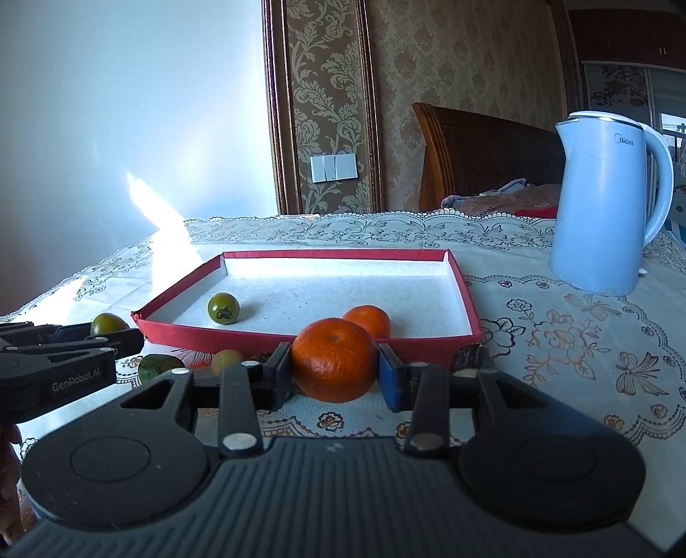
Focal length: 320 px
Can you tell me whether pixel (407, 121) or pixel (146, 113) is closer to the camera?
Pixel (146, 113)
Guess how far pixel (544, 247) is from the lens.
45.8 centimetres
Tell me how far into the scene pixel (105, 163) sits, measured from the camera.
77.1 centimetres
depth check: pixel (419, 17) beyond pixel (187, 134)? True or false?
True
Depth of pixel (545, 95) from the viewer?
170.4 centimetres
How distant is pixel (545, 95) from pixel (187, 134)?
235.8 centimetres
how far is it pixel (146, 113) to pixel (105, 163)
20.3 centimetres
